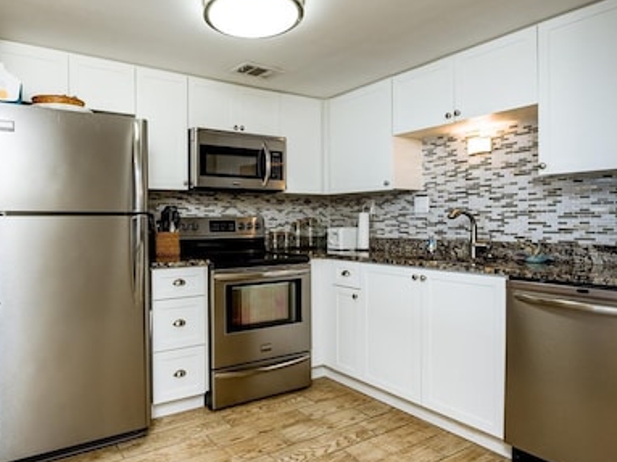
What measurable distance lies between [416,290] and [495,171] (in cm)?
95

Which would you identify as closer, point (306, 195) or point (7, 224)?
point (7, 224)

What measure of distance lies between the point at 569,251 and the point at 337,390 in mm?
1578

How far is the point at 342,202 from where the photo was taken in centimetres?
394

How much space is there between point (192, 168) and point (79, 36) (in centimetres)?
102

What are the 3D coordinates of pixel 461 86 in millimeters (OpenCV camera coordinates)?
(868, -859, 2704)

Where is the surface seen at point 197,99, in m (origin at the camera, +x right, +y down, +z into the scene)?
(-0.79, -0.93, 2.88)

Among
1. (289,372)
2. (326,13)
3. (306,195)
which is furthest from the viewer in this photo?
(306,195)

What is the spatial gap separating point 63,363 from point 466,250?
247 centimetres

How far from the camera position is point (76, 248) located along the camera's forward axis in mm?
1884

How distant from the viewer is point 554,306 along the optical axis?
201cm

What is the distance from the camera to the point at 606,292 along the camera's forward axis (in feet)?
6.16

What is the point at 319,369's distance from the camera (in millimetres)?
3200

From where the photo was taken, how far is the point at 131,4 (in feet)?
6.14

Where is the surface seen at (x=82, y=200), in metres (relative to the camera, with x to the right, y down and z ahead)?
(-1.09, -0.15, 1.90)

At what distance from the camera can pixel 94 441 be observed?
2.00 meters

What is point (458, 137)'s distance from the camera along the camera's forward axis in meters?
3.07

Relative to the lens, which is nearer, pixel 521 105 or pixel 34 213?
pixel 34 213

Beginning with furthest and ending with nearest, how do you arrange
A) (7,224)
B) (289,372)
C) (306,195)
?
(306,195), (289,372), (7,224)

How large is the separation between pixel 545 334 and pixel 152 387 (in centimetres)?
195

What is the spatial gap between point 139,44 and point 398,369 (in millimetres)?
2427

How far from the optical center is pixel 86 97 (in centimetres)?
239

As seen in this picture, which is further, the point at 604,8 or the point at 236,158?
the point at 236,158
